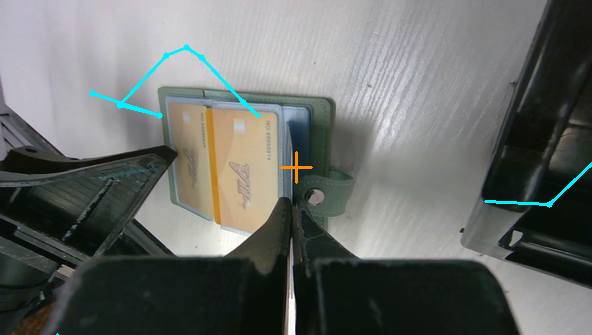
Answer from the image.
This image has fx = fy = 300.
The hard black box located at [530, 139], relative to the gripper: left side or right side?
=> Confirmed: right.
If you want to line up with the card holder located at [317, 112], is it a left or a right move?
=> I'm going with right.
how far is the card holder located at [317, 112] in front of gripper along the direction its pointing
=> Roughly 5.5 cm.
